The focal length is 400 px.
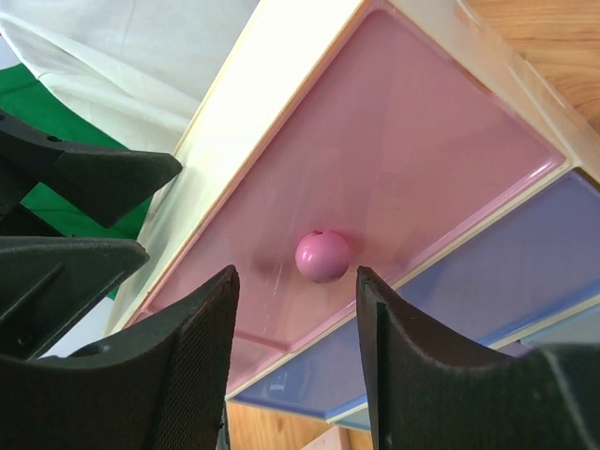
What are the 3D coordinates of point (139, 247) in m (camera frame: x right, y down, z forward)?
(-0.075, 0.011, 0.190)

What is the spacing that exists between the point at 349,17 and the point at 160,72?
1.060 feet

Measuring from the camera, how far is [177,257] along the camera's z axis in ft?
0.499

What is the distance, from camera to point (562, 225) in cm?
13.7

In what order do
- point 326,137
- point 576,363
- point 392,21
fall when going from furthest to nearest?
point 326,137 → point 392,21 → point 576,363

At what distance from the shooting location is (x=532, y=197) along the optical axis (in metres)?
0.127

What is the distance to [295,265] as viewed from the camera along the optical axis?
154mm

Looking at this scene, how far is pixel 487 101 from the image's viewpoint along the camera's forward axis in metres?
0.103

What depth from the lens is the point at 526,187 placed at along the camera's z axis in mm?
122

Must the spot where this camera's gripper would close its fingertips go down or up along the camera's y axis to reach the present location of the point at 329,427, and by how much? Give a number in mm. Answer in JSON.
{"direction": "down", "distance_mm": 184}

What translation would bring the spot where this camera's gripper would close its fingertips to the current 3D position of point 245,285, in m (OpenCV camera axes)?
(-0.022, 0.006, 0.015)

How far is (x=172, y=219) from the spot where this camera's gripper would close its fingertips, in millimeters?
82

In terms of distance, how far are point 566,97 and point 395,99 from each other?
295mm

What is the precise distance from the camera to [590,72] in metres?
0.306

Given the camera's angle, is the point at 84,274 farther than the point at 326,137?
Yes

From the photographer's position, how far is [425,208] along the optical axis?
132 mm

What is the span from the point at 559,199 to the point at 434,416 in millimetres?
103

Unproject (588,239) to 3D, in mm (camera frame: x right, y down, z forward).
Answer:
(106, 5, 143)

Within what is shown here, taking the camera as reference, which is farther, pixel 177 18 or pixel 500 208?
pixel 177 18

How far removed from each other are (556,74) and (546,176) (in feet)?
0.930

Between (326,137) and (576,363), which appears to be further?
(326,137)

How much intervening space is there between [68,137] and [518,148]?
1.656 feet

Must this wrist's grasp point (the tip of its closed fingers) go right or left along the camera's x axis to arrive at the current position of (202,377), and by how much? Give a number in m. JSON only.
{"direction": "left", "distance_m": 0.023}

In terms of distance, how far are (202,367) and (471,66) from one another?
10.1 centimetres

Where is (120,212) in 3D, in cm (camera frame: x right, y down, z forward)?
(-12.2, -0.9, 27.8)

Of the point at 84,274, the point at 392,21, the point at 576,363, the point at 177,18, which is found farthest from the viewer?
the point at 177,18

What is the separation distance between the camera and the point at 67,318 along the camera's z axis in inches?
7.85
